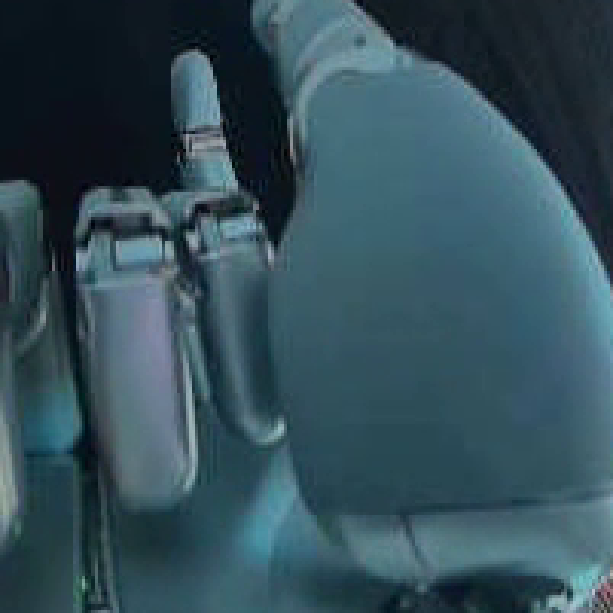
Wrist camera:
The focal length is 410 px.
Identify the one closer to the camera: the spot at pixel column 529, row 123 or the spot at pixel column 593, row 184. Return JSON.
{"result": "spot at pixel column 529, row 123"}

what depth is the spot at pixel column 535, row 120 at
Report lengths in cm. Return JSON.
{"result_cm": 90.4}

What's the as-the-crow-flies distance from the spot at pixel column 593, row 184 to the spot at pixel column 584, row 35? Report lengths in cm. Return JSON.
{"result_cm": 44.3}

How far is the spot at pixel column 553, row 68 from me, looking through this camera? Report lengths in cm. Return JSON.
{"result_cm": 96.0}

Determine whether the spot at pixel column 556, row 65 is positioned at a distance of less than 200 centimeters from the camera. Return JSON.
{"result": true}

Let me know the depth of the spot at pixel column 574, row 32. Report lengths in cm. Return JSON.
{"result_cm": 104.1}

